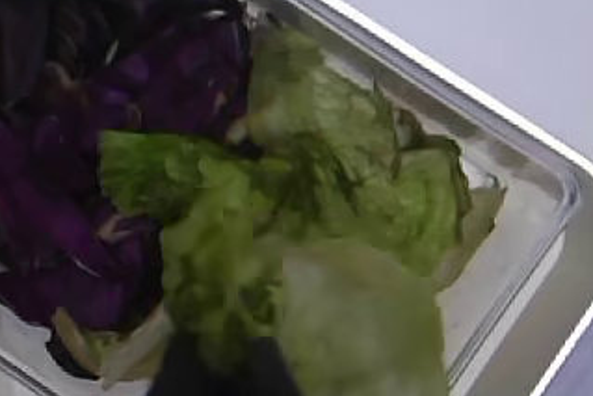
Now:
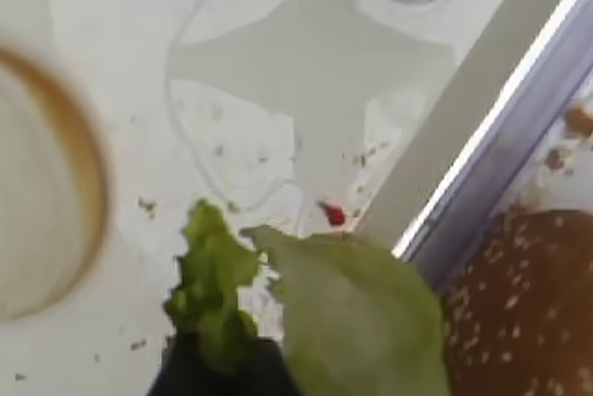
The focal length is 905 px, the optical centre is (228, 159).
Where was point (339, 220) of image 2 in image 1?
out of view
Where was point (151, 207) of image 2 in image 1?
out of view
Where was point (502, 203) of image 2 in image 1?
out of view
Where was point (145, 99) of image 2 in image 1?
out of view
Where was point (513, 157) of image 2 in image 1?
out of view
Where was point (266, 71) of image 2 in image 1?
out of view
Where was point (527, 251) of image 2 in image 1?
out of view
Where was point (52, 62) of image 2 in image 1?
out of view
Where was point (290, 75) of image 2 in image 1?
out of view
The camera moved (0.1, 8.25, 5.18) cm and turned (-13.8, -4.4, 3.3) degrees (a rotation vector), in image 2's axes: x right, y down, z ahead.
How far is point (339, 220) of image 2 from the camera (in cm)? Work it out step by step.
Same point in image 1: out of view, so can't triangulate
Depth ≈ 28.0 cm
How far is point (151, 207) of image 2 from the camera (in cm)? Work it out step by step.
Same point in image 1: out of view, so can't triangulate
Depth ≈ 28.5 cm
